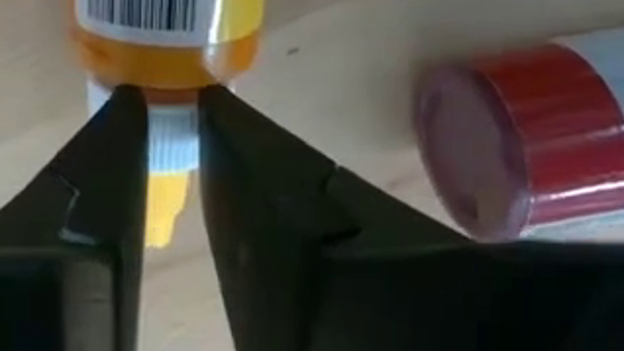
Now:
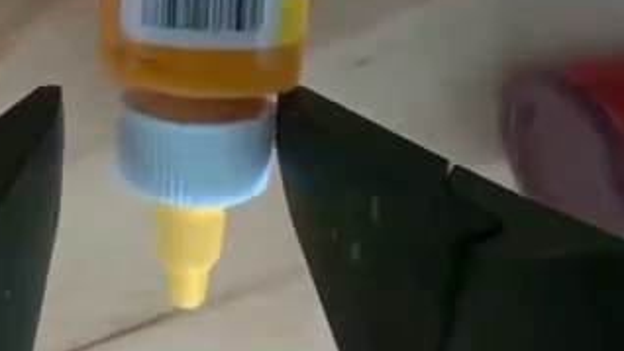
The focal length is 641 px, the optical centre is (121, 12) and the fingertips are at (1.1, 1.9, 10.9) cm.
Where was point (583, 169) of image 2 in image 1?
[480, 149]
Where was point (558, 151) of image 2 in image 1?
[459, 134]
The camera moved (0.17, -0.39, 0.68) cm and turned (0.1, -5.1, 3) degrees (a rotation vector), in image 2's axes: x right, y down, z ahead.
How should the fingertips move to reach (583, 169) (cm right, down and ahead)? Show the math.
Match in image 1: (480, 149)
Lens distortion: small
With the camera's turn undone = (480, 149) rotated by (-0.1, 5.1, -3) degrees = (567, 136)
Shift in y = 136 - 169 = -33 px
Pixels from centre = 136 - 12 = 124 px
Depth = (focal length * move down - pixels from centre * move ahead) / shift = (641 * (-0.39) - 124 * 0.68) / (-33) = (-249.99 - 84.32) / (-33) = -334.31 / (-33) = 10.1 cm
Right of the camera = (x - centre x) * depth / focal length = (583 - 121) * 10.1 / 641 = 7.3 cm
Down from the camera = (y - centre y) * depth / focal length = (169 - 12) * 10.1 / 641 = 2.5 cm
Offset = (right, down, depth) - fingertips = (7.3, 2.5, 10.1) - (1.1, 1.9, 10.9) = (6.2, 0.6, -0.8) cm
Is that point where the fingertips would close? no
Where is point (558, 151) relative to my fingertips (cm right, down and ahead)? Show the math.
Match in image 1: (459, 134)
Lens distortion: small
With the camera's turn undone = (459, 134) rotated by (-0.1, 5.1, -3) degrees = (542, 121)
Shift in y = 121 - 151 = -30 px
Pixels from centre = 121 - 12 = 109 px
Depth = (focal length * move down - pixels from centre * move ahead) / shift = (641 * (-0.39) - 109 * 0.68) / (-30) = (-249.99 - 74.12) / (-30) = -324.11 / (-30) = 10.8 cm
Right of the camera = (x - centre x) * depth / focal length = (558 - 121) * 10.8 / 641 = 7.4 cm
Down from the camera = (y - centre y) * depth / focal length = (151 - 12) * 10.8 / 641 = 2.3 cm
Offset = (right, down, depth) - fingertips = (7.4, 2.3, 10.8) - (1.1, 1.9, 10.9) = (6.3, 0.4, -0.1) cm
Is that point where the fingertips would close? no
